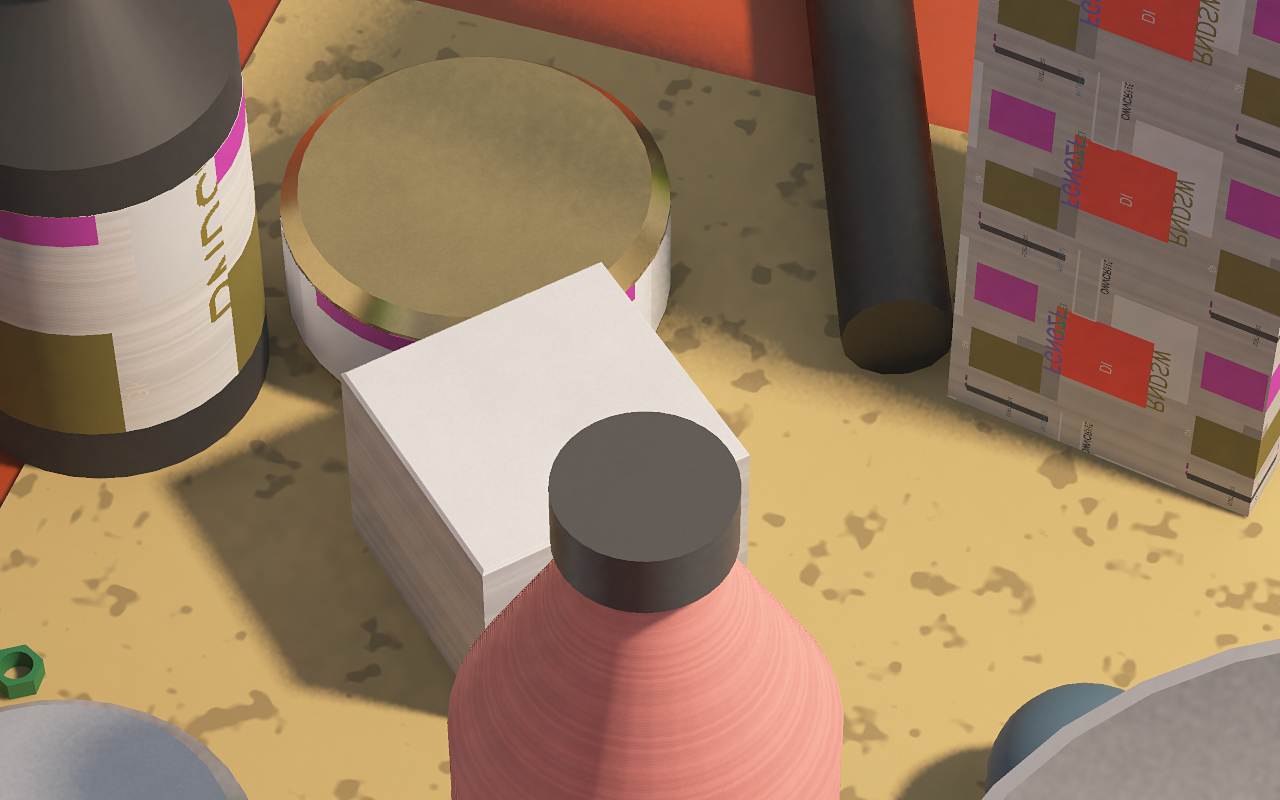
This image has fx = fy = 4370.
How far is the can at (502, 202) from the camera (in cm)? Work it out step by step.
True size ≈ 8.5 cm
Edge pixels: (282, 239), (667, 175)
Apparent size = √((667 − 282)² + (239 − 175)²) = 390 px
Distance from the camera = focal length × true size / apparent size = 4370 × 8.5 / 390 = 95.2 cm
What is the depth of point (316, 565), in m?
0.924
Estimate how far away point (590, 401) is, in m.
0.886
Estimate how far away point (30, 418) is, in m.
0.928
